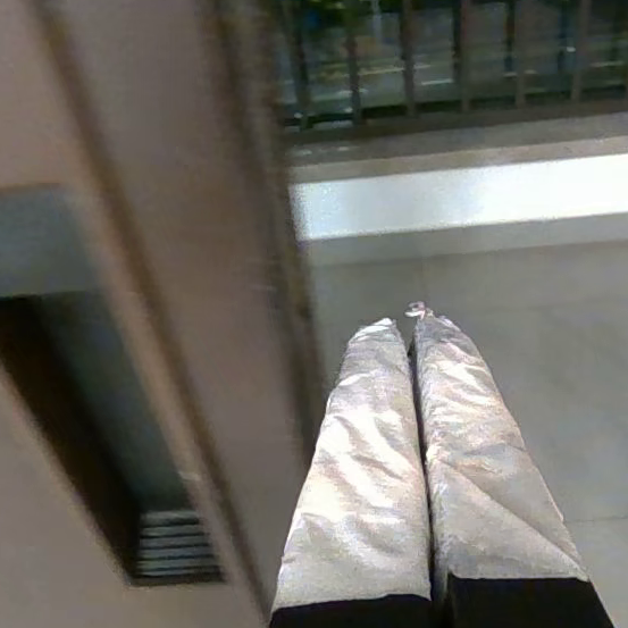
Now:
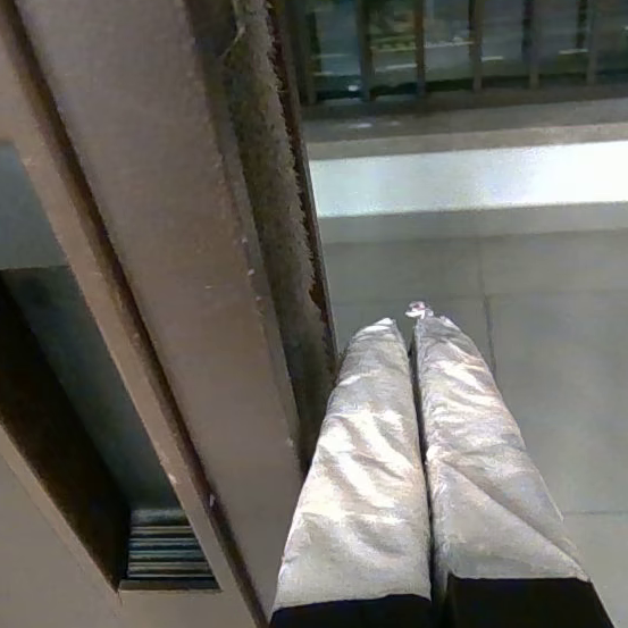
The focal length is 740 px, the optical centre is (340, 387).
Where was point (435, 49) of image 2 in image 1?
[379, 75]
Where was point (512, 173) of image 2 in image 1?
[452, 194]
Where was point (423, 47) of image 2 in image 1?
[357, 74]
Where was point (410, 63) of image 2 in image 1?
[351, 89]
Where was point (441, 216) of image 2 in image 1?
[383, 238]
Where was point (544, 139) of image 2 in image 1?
[479, 160]
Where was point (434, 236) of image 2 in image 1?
[377, 259]
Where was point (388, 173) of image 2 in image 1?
[330, 198]
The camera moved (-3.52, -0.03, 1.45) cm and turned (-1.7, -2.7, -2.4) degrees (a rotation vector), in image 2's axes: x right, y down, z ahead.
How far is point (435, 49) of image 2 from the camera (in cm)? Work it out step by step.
Match in image 1: (379, 75)
Lens distortion: small
With the camera's turn undone = (379, 75) rotated by (1.7, 2.7, 2.4) degrees = (429, 50)
Disparity in x = 429 - 435 = -6 px, too small to triangulate
Depth: about 173.5 cm
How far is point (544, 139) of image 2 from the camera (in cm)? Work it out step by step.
Match in image 1: (479, 160)
Lens distortion: small
With the camera's turn undone = (479, 160) rotated by (1.7, 2.7, 2.4) degrees = (527, 140)
Disparity in x = 527 - 544 = -17 px
Pixels from centre = 527 - 340 = 187 px
Depth = (focal length * move right - pixels from centre * move ahead) / disparity = (740 * (-3.52) - 187 * 1.45) / (-17) = (-2604.8 - 271.15) / (-17) = -2875.95 / (-17) = 169.2 cm
